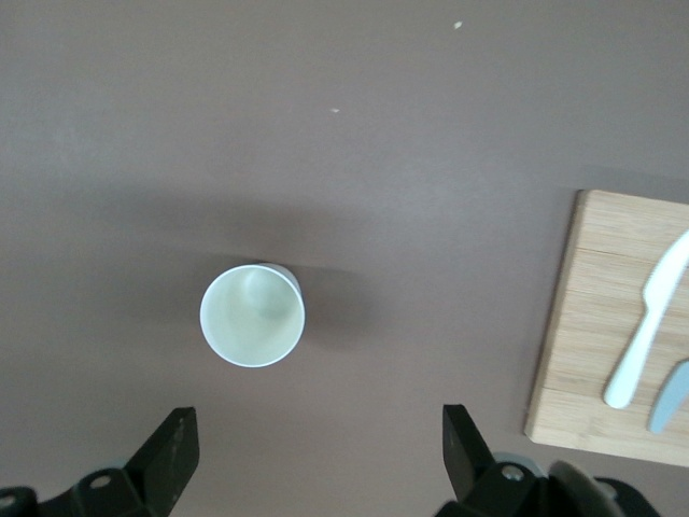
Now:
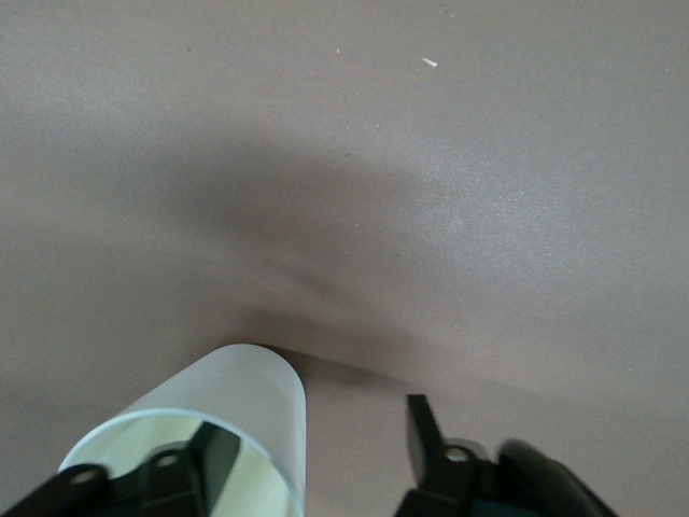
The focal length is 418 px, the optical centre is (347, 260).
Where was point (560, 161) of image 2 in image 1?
[405, 148]
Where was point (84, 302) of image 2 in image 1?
[176, 257]
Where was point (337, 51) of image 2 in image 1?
[289, 111]
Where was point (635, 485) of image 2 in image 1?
[475, 306]
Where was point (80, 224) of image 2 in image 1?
[170, 216]
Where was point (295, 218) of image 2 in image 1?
[281, 195]
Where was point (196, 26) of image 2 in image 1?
[218, 108]
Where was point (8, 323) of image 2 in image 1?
[136, 275]
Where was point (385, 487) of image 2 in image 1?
[349, 331]
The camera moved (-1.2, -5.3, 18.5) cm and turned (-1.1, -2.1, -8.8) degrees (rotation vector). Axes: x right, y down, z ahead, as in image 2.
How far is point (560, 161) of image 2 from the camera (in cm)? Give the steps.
In image 1: (405, 148)
Lens distortion: small
Corrected for the turn = (405, 148) rotated by (1.1, 2.1, 8.8) degrees = (438, 150)
Shift in x = 438 − 560 = -122 px
Pixels from centre = 438 − 347 = 91 px
Depth = (focal length × move right − pixels from centre × move ahead) / shift = (418 × (-1.2) − 91 × 18.5) / (-122) = (-501.6 − 1683.5) / (-122) = -2185.1 / (-122) = 17.9 cm
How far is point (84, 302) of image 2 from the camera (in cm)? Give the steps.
In image 1: (176, 257)
Lens distortion: small
Corrected for the turn = (176, 257) rotated by (1.1, 2.1, 8.8) degrees = (196, 224)
Shift in x = 196 − 84 = 112 px
Pixels from centre = 196 − 347 = -151 px
Depth = (focal length × move right − pixels from centre × move ahead) / shift = (418 × (-1.2) − (-151) × 18.5) / 112 = (-501.6 − (-2793.5)) / 112 = 2291.9 / 112 = 20.5 cm
